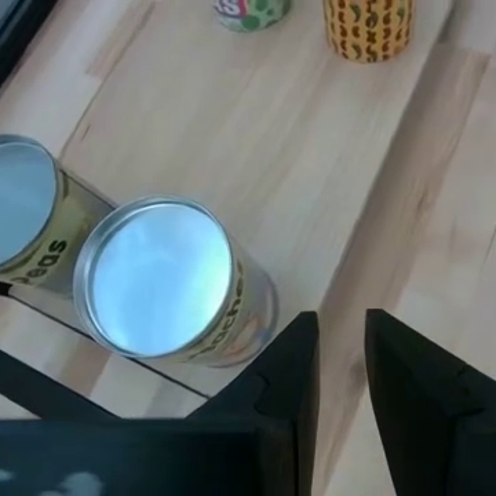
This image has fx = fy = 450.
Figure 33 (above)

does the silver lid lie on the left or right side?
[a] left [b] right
a
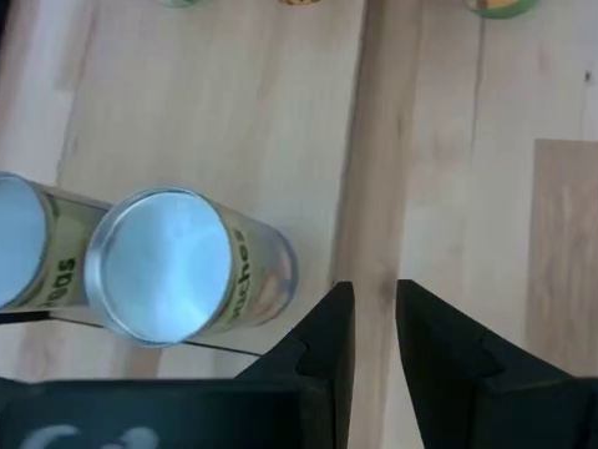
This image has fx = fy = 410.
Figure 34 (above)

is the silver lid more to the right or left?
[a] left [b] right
a
